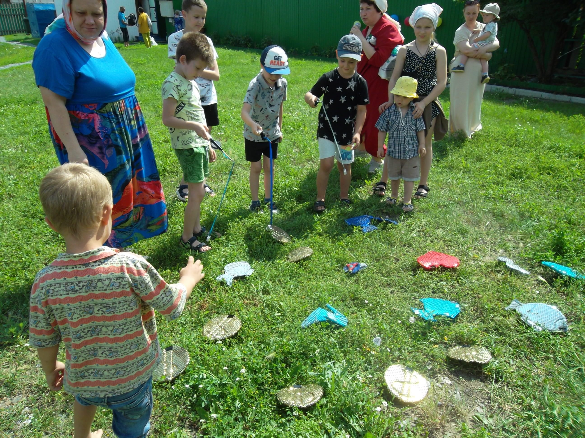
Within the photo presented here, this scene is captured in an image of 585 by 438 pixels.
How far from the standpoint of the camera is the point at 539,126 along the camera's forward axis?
720 centimetres

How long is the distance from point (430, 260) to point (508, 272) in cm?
62

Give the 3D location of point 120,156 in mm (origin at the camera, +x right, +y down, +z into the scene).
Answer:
(-1196, -438, 2926)

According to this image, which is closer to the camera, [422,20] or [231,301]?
[231,301]

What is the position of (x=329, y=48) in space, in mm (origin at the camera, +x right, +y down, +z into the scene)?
(1484, -6919, 17000)

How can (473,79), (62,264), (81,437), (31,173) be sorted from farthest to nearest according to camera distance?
(473,79), (31,173), (81,437), (62,264)

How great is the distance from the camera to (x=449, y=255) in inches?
146

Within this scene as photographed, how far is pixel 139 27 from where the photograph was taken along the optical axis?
65.0ft

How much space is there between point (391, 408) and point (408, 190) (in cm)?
258

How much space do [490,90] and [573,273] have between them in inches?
342

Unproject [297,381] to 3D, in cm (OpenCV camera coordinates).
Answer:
(3, 96, 249)

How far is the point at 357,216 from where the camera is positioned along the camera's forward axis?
4.36m

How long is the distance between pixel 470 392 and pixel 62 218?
2333 millimetres

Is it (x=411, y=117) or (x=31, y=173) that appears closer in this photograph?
(x=411, y=117)

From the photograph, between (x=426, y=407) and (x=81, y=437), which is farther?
(x=426, y=407)

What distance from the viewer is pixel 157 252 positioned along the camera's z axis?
3.75 meters

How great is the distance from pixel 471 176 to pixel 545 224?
4.50 feet

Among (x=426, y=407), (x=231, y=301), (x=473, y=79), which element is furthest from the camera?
(x=473, y=79)

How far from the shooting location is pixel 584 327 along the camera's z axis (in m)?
2.79

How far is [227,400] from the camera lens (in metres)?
2.33

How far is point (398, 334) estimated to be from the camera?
281 cm

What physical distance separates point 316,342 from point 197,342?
778 millimetres

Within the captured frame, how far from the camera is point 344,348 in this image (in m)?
2.68
